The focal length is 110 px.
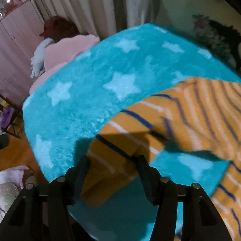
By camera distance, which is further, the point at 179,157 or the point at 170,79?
the point at 170,79

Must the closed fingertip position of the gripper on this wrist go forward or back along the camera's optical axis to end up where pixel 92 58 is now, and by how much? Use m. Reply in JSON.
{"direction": "forward", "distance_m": 0.048}

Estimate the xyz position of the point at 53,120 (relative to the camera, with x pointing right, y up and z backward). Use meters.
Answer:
(-0.090, 0.001, -0.135)

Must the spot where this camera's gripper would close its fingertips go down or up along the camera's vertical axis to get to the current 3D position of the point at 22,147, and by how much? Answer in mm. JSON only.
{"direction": "down", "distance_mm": 275}

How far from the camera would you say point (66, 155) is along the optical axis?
114mm

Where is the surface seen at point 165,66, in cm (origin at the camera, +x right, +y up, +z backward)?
(6.9, 8.1, -14.9)

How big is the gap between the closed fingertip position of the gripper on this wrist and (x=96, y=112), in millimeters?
58

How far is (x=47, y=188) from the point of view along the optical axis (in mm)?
58

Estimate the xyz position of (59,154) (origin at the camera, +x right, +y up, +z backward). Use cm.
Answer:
(-7.0, -3.9, -11.5)

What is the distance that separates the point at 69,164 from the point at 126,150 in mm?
66

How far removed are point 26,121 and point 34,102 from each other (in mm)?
36

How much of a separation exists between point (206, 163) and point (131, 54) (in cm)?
18.8

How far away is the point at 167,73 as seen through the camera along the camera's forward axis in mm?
144

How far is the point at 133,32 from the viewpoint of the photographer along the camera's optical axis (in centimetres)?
19.9

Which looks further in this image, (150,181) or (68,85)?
(68,85)

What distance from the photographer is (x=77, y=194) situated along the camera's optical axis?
65mm

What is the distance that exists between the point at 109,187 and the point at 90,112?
0.087 m

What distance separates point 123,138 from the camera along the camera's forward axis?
4.04 inches

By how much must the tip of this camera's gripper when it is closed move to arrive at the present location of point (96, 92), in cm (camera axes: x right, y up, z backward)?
(-2.3, 8.1, -1.7)

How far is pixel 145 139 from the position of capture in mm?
101

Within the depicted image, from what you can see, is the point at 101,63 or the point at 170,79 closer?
the point at 170,79

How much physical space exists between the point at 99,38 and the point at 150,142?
29.56 inches

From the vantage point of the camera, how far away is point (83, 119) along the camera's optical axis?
12.9 cm

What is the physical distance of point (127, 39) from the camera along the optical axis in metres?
0.187

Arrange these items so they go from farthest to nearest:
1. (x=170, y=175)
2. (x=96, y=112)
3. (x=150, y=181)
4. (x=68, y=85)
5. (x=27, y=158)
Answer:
1. (x=27, y=158)
2. (x=68, y=85)
3. (x=96, y=112)
4. (x=170, y=175)
5. (x=150, y=181)

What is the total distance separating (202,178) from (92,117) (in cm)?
14.4

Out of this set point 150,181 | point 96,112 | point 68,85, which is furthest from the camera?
point 68,85
